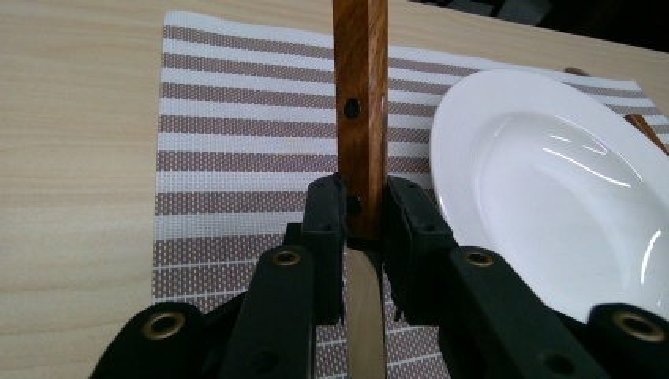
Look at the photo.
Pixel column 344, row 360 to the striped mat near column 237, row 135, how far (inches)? 4.8 inches.
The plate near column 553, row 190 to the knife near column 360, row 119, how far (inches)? 7.5 inches.
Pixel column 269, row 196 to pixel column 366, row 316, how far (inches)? 3.5 inches.
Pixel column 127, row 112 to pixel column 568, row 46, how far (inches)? 16.6 inches.
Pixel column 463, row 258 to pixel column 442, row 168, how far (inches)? 4.0 inches.
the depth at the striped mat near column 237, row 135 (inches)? 7.1 inches.
